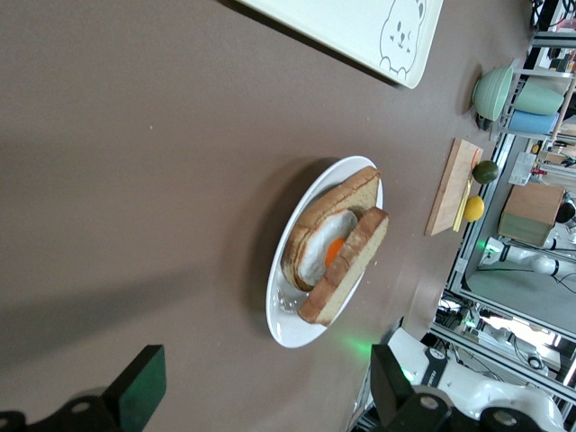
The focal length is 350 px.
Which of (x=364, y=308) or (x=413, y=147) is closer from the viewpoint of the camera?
(x=413, y=147)

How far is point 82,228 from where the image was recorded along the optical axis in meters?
0.19

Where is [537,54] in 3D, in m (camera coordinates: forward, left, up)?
(1.331, -0.950, 0.638)

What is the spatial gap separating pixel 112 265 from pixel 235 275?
4.61 inches

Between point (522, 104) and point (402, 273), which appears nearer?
point (402, 273)

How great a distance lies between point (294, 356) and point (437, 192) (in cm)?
54.9

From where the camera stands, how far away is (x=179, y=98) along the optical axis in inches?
8.36

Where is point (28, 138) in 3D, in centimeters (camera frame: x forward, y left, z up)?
(15.8, 12.0, 3.8)

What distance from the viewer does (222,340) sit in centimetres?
32.5

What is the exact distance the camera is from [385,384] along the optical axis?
0.401 feet

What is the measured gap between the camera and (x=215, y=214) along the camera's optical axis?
26.7cm

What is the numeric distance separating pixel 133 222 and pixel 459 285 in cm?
216.9

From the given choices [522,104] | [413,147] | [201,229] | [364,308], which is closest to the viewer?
[201,229]

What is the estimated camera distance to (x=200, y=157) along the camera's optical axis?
0.24 meters

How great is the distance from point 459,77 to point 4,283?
0.75m

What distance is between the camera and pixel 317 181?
306 millimetres

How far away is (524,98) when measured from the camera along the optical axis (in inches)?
39.66

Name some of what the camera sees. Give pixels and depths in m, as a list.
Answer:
- fried egg (325, 251): 0.347 m
- plate (290, 325): 0.367 m
